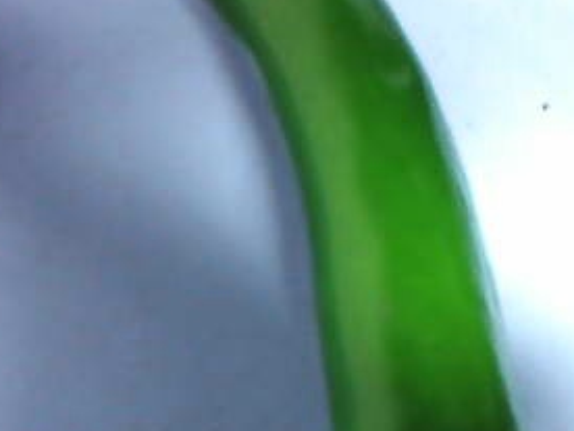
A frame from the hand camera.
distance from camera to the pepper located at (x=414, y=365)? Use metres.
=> 0.117 m
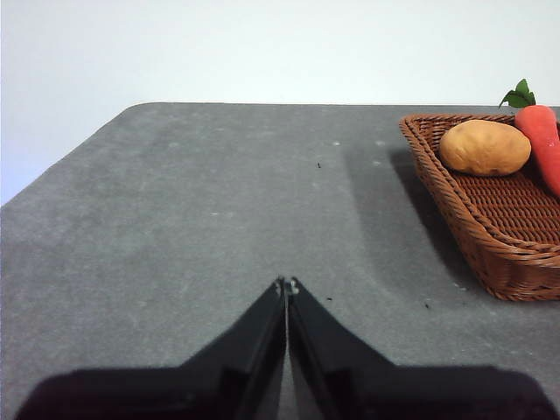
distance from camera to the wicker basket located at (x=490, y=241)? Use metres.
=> 0.263 m
